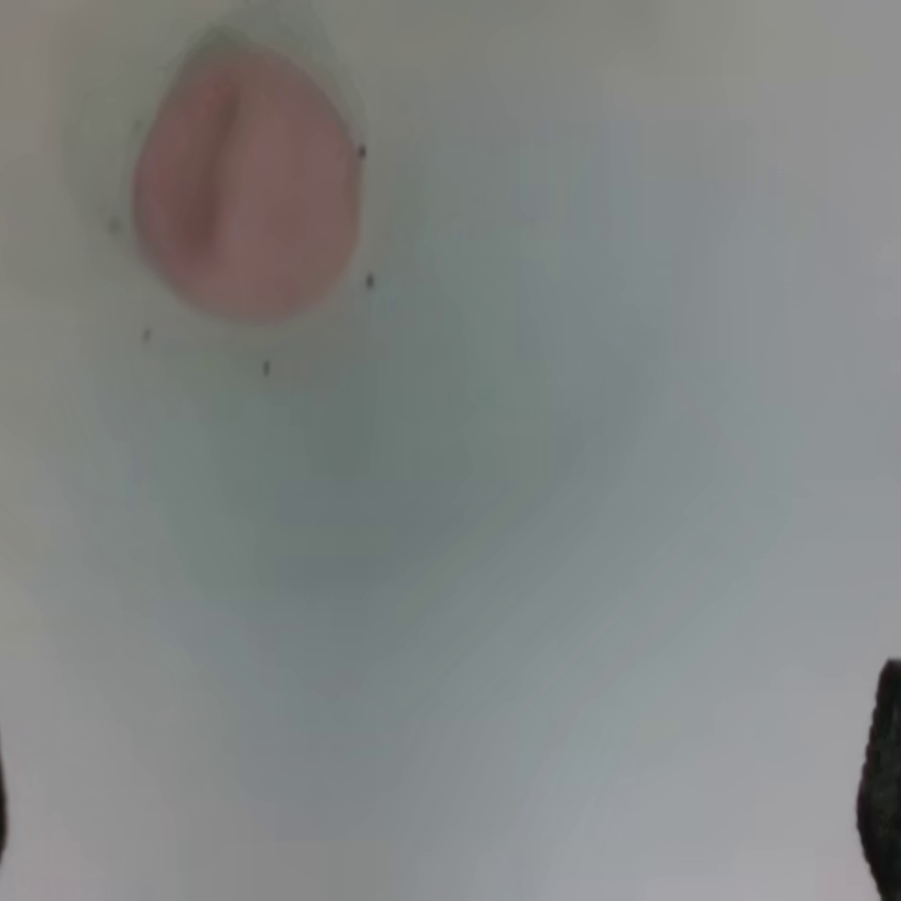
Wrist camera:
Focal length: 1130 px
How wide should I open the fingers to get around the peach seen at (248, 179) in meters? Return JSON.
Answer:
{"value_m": 0.065}
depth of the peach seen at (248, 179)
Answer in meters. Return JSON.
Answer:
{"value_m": 0.320}
